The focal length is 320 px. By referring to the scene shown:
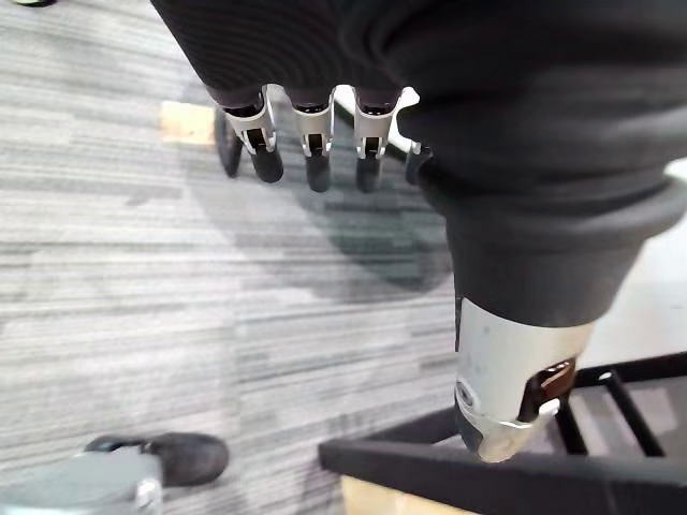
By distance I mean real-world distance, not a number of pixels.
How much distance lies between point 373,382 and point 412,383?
95 millimetres

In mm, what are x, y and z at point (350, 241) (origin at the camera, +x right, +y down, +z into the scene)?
(-6, -61, 779)

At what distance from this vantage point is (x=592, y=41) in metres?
0.04

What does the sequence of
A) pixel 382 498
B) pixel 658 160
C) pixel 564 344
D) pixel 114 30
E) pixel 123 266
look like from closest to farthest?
1. pixel 658 160
2. pixel 564 344
3. pixel 382 498
4. pixel 123 266
5. pixel 114 30

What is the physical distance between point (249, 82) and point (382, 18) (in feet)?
0.17

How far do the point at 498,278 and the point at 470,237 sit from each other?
0.035 feet

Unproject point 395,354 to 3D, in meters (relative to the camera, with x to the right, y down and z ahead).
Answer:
(0.092, 0.188, 0.700)

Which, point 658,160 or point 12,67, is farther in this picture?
point 12,67

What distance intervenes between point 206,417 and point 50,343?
247 mm

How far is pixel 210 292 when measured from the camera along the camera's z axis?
59.6 centimetres

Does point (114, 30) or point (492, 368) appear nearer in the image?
point (492, 368)

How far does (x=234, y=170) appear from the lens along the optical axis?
730 millimetres

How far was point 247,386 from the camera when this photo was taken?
1.814 feet

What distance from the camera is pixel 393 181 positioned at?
945mm

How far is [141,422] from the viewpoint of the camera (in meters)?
0.48

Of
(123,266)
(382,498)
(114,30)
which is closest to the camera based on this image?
(382,498)

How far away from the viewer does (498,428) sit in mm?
90

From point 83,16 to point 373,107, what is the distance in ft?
3.33

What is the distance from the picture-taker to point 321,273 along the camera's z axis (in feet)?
2.33

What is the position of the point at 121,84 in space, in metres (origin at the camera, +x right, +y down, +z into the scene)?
(-0.504, -0.399, 0.707)

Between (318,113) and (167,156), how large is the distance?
668mm

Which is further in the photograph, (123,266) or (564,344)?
(123,266)

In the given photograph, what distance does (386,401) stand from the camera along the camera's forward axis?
64.5 centimetres
